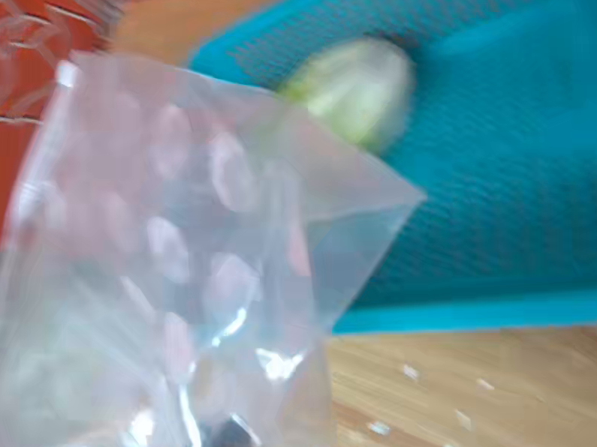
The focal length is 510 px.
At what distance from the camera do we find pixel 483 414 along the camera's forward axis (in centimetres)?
36.9

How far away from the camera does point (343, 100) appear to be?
15.88 inches

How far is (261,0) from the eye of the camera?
612 millimetres

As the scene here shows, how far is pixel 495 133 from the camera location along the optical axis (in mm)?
408

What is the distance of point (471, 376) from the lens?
0.379 meters

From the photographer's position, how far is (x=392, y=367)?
410 mm

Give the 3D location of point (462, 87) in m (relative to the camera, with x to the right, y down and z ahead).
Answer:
(0.131, -0.107, 0.431)

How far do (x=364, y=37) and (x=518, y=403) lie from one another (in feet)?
0.928

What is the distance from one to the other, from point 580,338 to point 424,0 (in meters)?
0.248

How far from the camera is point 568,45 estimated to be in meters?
0.394

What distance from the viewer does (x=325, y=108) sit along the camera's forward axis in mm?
406

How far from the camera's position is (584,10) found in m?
0.389

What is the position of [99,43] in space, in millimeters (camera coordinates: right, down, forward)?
(-359, -303, 835)

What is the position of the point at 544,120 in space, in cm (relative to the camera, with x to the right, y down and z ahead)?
(17.3, -7.2, 39.1)
